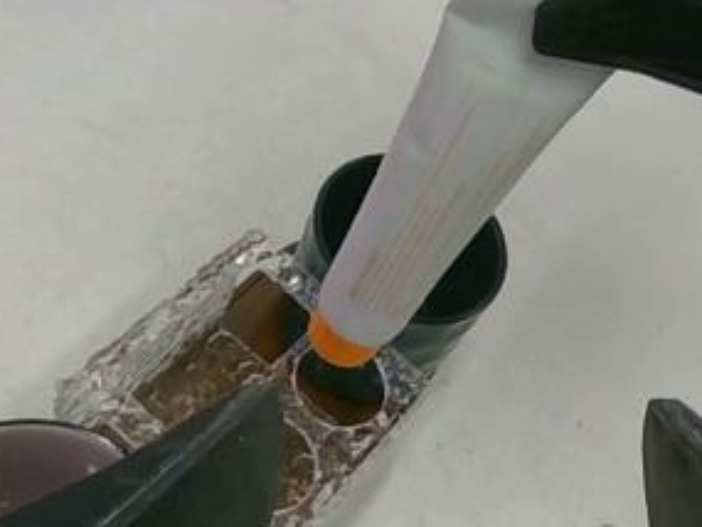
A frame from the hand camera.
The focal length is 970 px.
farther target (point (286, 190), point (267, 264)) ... Point (286, 190).
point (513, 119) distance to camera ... 25.4 cm.
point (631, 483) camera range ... 51.9 cm.
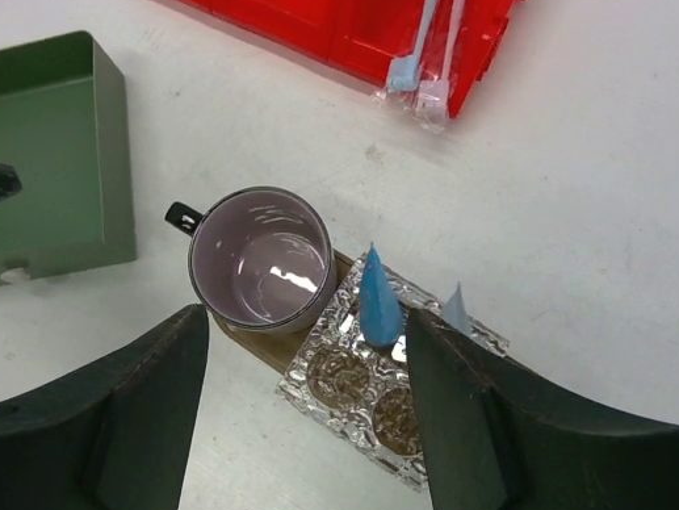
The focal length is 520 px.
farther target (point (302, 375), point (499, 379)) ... Point (302, 375).
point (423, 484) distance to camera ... 28.4 cm.
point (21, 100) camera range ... 48.7 cm.
